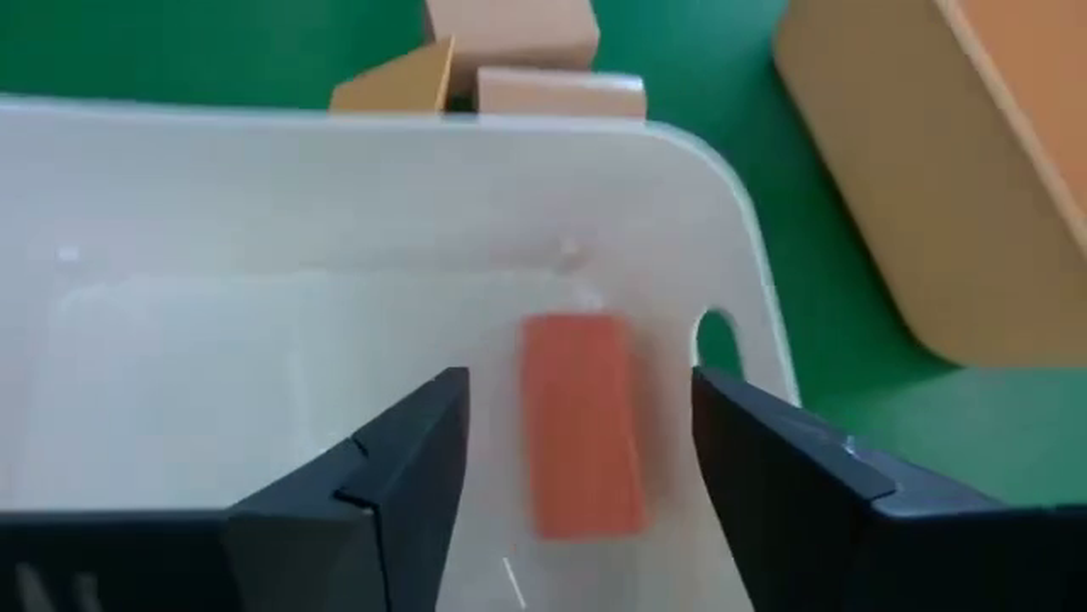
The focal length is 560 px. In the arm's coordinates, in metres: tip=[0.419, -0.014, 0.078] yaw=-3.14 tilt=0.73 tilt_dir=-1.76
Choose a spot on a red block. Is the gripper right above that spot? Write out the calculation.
Red block: at (581, 424)
Where the gripper would land: (550, 427)
Gap right in the image ≈ 0.009 m
Gap up in the image ≈ 0.001 m
Image right, in the arm's axes = (cos(yaw), sin(yaw)) = (cos(-3.14), sin(-3.14)) = (-1.000, -0.002)
Image up, in the arm's axes = (-sin(yaw), cos(yaw)) = (0.002, -1.000)
Move = gap right × image right + gap up × image up = 0.009 × (-1.000, -0.002) + 0.001 × (0.002, -1.000) = (-0.009, -0.001) m
Target = tip + move = (0.419, -0.014) + (-0.009, -0.001) = (0.410, -0.015) m
Length of the move = √((-0.009)² + (-0.001)²) = 0.009 m
Lined up (within 0.02 m)? 0.009 < 0.02, so yes
